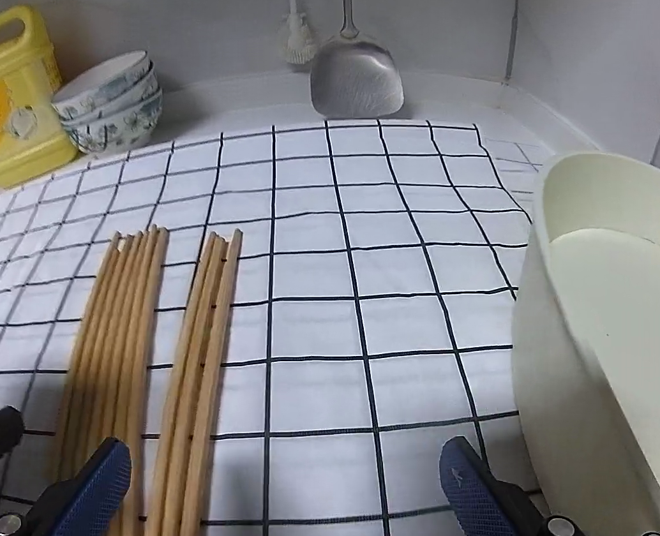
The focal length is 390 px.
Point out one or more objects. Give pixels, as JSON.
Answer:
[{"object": "cream tub", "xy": [654, 355]}]

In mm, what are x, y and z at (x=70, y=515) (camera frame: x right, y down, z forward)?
(-55, 50, 57)

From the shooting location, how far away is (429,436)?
15.3 centimetres

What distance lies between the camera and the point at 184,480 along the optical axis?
135mm

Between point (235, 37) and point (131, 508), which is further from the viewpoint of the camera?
point (235, 37)

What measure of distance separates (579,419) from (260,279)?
17.7 cm

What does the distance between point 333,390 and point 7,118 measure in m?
0.449

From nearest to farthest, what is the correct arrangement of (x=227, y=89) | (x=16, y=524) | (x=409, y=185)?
(x=16, y=524)
(x=409, y=185)
(x=227, y=89)

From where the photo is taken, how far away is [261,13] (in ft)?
1.241

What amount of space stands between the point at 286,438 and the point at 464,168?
0.264 m

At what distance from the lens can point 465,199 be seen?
28.6cm

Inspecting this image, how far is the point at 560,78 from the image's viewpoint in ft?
1.169

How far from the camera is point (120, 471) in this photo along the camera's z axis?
0.280 ft

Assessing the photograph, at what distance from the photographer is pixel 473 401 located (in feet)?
0.542

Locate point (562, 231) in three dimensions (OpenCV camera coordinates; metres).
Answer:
(0.147, -0.030, 0.217)

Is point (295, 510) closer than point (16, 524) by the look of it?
No

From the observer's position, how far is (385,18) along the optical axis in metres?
0.400

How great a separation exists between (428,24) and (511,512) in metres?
0.501
